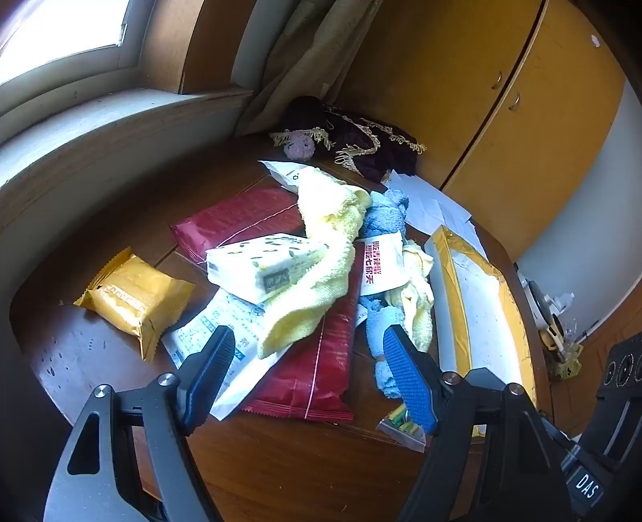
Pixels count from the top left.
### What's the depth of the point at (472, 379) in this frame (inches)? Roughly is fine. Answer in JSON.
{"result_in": 3}

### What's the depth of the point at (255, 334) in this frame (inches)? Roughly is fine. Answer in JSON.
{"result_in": 5}

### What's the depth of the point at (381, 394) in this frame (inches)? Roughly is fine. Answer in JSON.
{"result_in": 7}

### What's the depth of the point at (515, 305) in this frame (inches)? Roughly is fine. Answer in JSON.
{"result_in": 12}

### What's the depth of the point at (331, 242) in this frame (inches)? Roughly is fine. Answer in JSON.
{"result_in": 7}

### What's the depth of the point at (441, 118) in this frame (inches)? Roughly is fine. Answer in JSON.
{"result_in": 21}

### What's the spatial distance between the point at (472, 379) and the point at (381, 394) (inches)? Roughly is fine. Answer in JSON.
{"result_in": 4}

